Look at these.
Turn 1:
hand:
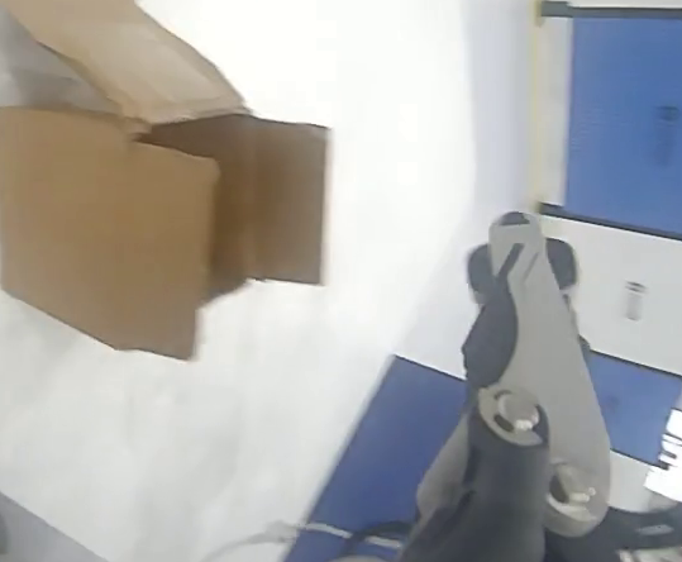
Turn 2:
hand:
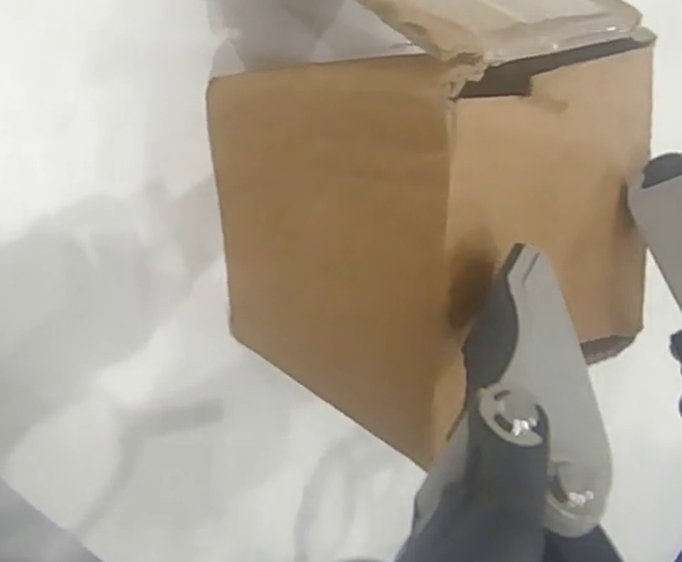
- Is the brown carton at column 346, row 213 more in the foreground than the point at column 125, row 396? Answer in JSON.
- {"answer": true}
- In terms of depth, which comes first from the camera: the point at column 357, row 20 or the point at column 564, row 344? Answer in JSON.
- {"answer": "point at column 564, row 344"}
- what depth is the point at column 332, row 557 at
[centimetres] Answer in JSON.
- {"answer_cm": 26.1}
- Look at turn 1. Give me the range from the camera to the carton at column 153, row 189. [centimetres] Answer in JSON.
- {"answer_cm": 19.4}
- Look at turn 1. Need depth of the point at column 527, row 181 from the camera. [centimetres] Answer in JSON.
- {"answer_cm": 395.4}
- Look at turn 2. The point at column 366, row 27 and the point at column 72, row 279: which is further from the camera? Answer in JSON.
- {"answer": "point at column 366, row 27"}
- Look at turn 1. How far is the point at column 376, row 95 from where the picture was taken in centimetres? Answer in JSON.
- {"answer_cm": 52.8}
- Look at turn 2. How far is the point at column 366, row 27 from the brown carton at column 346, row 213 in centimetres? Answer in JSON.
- {"answer_cm": 9.0}
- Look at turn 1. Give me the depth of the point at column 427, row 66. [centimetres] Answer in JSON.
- {"answer_cm": 60.8}
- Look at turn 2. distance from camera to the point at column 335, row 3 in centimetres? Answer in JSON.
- {"answer_cm": 18.6}
